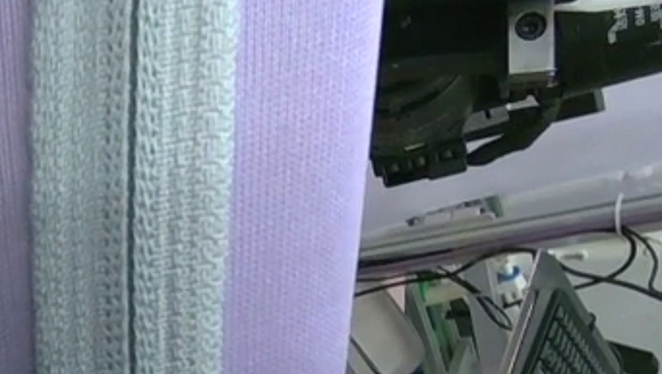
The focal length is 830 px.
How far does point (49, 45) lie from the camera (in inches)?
2.49

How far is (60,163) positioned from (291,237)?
0.02 m

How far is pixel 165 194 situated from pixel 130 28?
13 millimetres

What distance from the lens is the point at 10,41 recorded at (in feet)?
0.20

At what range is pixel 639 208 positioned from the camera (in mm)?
825

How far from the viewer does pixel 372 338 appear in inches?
45.03

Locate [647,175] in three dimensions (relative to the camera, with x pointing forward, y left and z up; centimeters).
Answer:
(87.1, -29.9, 0.7)

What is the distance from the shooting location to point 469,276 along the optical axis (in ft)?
3.04

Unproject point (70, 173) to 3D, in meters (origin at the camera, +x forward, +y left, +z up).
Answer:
(0.065, 0.021, 0.001)

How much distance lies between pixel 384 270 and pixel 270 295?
0.85 metres

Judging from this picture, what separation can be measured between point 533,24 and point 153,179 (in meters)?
0.14

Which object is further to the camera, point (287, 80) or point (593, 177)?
point (593, 177)

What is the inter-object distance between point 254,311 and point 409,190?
84.3cm

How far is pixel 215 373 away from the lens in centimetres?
7.1

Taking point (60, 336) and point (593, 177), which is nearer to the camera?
point (60, 336)

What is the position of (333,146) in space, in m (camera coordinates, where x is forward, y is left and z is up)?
(0.073, 0.000, 0.003)

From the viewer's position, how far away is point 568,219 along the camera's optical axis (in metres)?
0.84

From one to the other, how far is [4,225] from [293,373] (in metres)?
0.03

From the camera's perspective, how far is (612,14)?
0.817 ft

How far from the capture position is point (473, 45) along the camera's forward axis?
0.638 feet
